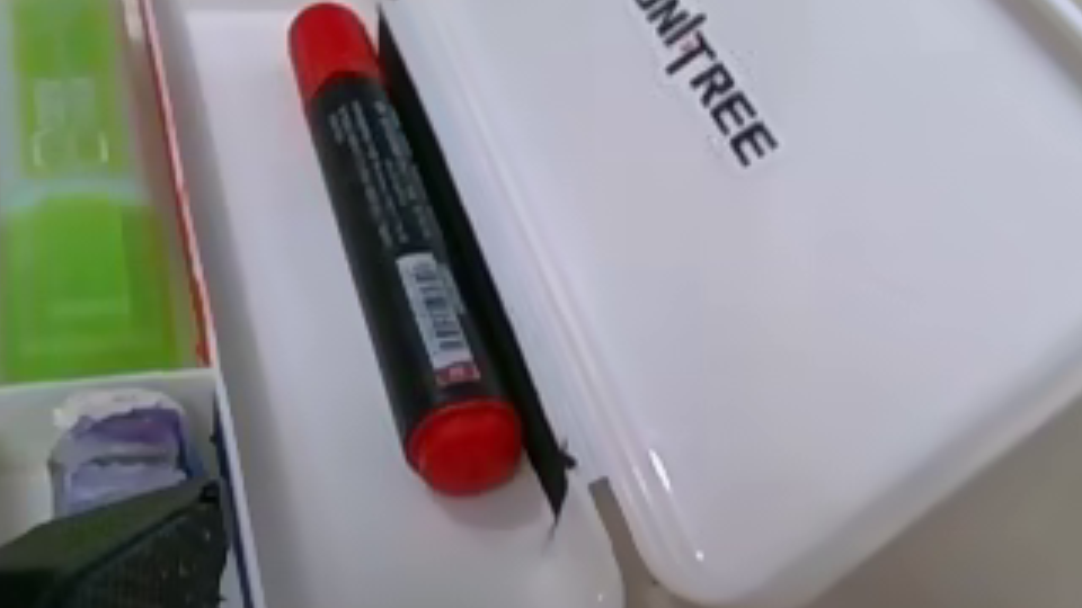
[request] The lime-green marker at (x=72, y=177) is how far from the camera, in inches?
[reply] Approximately 8.4 inches.
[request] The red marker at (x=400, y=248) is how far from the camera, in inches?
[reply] Approximately 8.2 inches.
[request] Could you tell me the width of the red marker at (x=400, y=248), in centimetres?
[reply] It's about 1.5 centimetres across.
